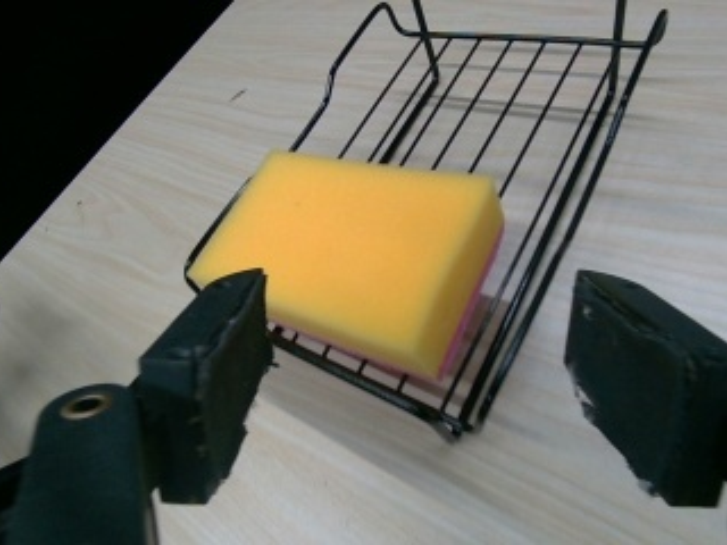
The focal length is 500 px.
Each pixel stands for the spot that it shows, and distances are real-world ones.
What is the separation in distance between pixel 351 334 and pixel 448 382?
6.1cm

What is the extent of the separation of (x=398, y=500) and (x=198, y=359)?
152 millimetres

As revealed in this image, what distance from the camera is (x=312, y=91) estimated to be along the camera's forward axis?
0.35 meters

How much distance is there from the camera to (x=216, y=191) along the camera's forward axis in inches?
13.19

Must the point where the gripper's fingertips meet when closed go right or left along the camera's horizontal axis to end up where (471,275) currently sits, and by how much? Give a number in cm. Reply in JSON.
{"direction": "right", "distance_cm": 2.7}

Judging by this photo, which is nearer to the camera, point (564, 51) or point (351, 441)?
point (351, 441)

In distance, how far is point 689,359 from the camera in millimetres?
66

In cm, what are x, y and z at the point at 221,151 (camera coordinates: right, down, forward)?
(-10.2, -8.8, 35.9)

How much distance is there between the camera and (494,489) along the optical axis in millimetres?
182

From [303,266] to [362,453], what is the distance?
0.275 ft

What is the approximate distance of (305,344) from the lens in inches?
9.60

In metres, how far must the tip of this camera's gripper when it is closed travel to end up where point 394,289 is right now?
0.06

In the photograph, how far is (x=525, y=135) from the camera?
0.26m

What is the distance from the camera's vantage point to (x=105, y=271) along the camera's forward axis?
337 millimetres

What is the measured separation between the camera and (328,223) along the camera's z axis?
0.19 meters

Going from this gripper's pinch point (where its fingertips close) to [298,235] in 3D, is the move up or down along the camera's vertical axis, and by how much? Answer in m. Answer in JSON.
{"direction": "up", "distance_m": 0.021}

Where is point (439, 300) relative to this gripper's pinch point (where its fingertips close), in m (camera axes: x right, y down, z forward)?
(0.014, 0.003, 0.051)

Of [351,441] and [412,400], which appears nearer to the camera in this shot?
[412,400]

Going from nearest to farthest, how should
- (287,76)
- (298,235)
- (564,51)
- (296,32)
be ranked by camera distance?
(298,235)
(564,51)
(287,76)
(296,32)

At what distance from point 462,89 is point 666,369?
10.30 inches

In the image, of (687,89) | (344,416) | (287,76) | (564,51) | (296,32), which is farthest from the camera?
(296,32)

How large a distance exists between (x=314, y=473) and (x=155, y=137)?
31.1cm

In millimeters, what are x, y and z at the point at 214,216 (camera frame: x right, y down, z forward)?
(-96, -36, 322)

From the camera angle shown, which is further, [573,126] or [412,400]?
[573,126]

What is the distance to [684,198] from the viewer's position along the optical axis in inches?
8.34

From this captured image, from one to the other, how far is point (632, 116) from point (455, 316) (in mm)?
157

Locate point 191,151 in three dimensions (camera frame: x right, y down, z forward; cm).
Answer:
(-12.9, -9.1, 37.3)
